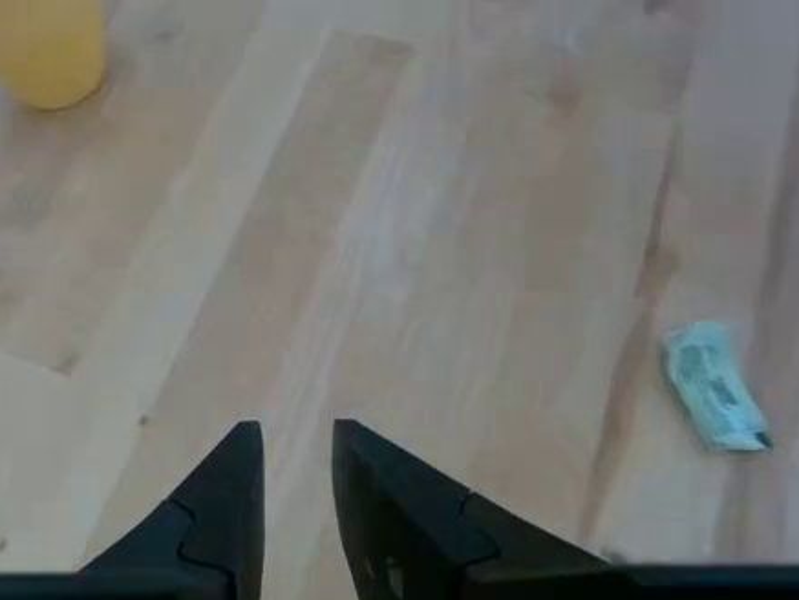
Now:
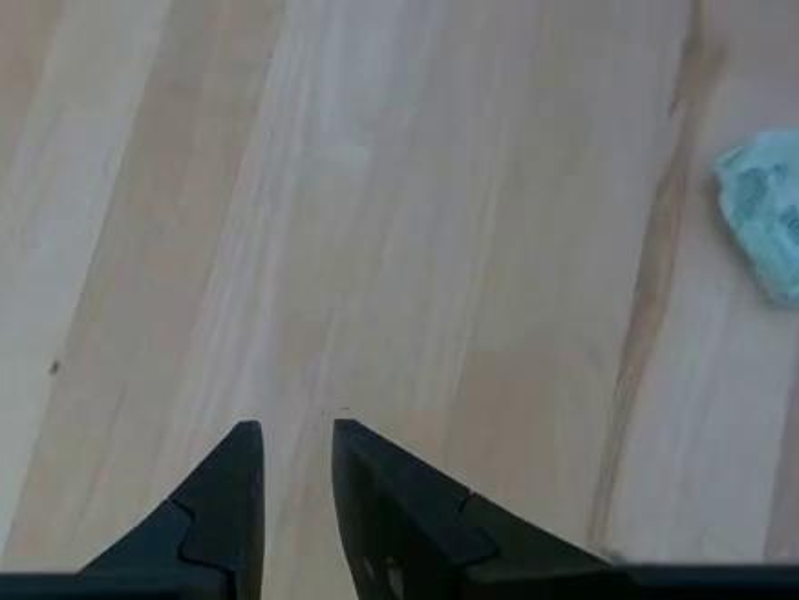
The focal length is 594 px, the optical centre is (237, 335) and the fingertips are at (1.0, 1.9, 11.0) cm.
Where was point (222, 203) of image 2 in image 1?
[295, 312]
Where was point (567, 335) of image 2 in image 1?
[549, 448]
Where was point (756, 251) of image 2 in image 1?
[692, 405]
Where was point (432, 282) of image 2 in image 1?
[449, 393]
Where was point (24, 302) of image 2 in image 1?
[126, 366]
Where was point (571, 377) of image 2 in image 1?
[551, 481]
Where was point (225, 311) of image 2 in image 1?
[288, 393]
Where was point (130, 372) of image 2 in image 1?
[205, 431]
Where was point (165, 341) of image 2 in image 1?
[237, 410]
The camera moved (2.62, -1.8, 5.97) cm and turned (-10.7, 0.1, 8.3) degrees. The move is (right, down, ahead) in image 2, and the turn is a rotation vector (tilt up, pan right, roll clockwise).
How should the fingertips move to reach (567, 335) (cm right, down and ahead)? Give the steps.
Match in image 1: (549, 448)
Lens distortion: small
Without the rotation = (549, 448) rotated by (10.7, -0.1, -8.3) degrees = (549, 291)
Parallax in y = 291 - 335 = -44 px
Pixels from centre = 291 - 335 = -44 px
Depth = (focal length * move down - pixels from centre * move ahead) / parallax = (594 * (-1.8) - (-44) * 5.97) / (-44) = (-1069.2 - (-262.68)) / (-44) = -806.52 / (-44) = 18.3 cm
Right of the camera = (x - centre x) * depth / focal length = (567 - 237) * 18.3 / 594 = 10.2 cm
Down from the camera = (y - centre y) * depth / focal length = (335 - 335) * 18.3 / 594 = 0.0 cm
From the fingertips = (right, down, depth) - fingertips = (10.2, 0.0, 18.3) - (1.0, 1.9, 11.0) = (9.2, -1.9, 7.3) cm
Would closing now pinch that exact spot? no
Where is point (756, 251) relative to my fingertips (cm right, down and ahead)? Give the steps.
Match in image 1: (692, 405)
Lens distortion: small
Without the rotation = (692, 405) rotated by (10.7, -0.1, -8.3) degrees = (690, 227)
Parallax in x = 690 - 756 = -66 px
Pixels from centre = 690 - 237 = 453 px
Depth = (focal length * move right - pixels from centre * move ahead) / parallax = (594 * 2.62 - 453 * 5.97) / (-66) = (1556.28 - 2704.41) / (-66) = -1148.13 / (-66) = 17.4 cm
Right of the camera: about 15.4 cm
Down from the camera: about -2.5 cm
From the fingertips = (right, down, depth) - fingertips = (15.4, -2.5, 17.4) - (1.0, 1.9, 11.0) = (14.4, -4.4, 6.4) cm
Would closing now pinch that exact spot? no
